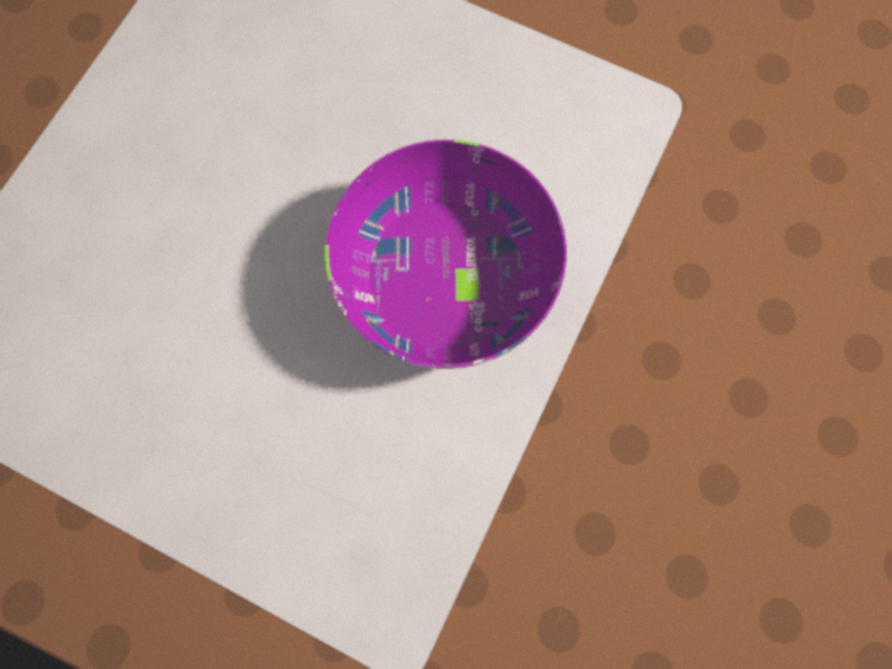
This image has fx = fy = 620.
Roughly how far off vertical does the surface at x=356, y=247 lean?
31°
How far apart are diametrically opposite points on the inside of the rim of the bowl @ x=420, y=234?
0.096 meters
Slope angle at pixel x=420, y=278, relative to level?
0°
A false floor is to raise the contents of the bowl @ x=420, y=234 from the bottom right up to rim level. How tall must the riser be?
0.032 meters
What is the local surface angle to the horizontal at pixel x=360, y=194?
79°
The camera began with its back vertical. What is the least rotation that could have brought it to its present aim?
77°
